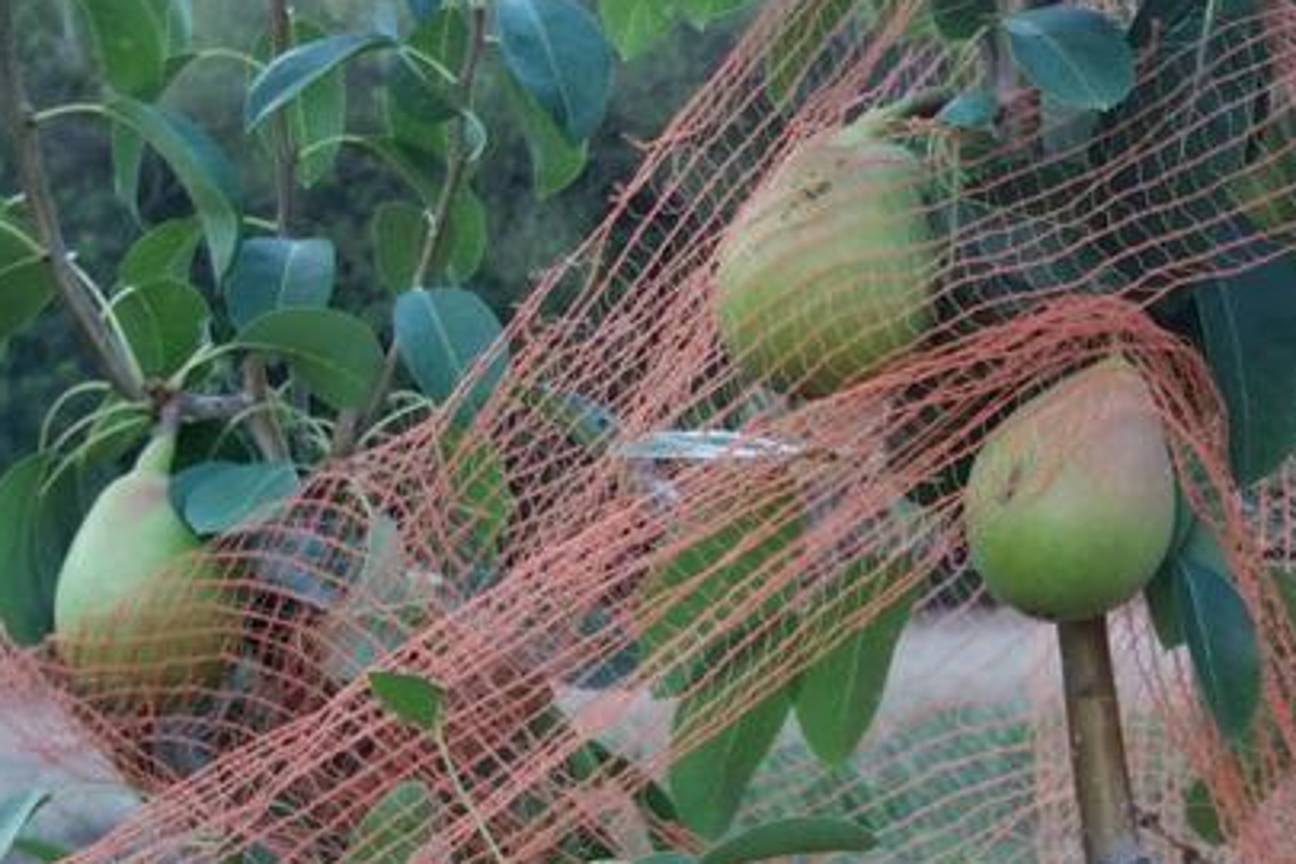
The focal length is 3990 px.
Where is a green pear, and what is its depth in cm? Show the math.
Pixel: (830, 264)
Edges: (776, 388), (881, 136)
Size in the image = √((881 − 776)² + (388 − 136)²) = 273 px
Actual size ≈ 7.7 cm
Depth = focal length × actual size / size in the image = 3990 × 7.7 / 273 = 112.5 cm
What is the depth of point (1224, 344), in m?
1.147
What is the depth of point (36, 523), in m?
1.371
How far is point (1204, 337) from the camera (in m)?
1.156
